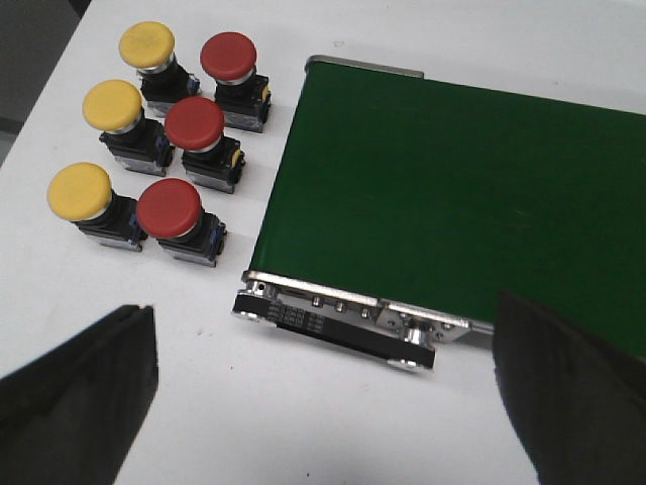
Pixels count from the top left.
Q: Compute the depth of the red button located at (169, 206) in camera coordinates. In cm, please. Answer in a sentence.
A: From the viewpoint of this photo, the red button located at (169, 206) is 29.4 centimetres away.
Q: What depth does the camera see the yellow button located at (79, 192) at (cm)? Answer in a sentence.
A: Seen from the camera, the yellow button located at (79, 192) lies at a depth of 30.0 centimetres.
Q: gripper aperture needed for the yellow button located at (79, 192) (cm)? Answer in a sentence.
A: The yellow button located at (79, 192) has a width of 3.8 centimetres.
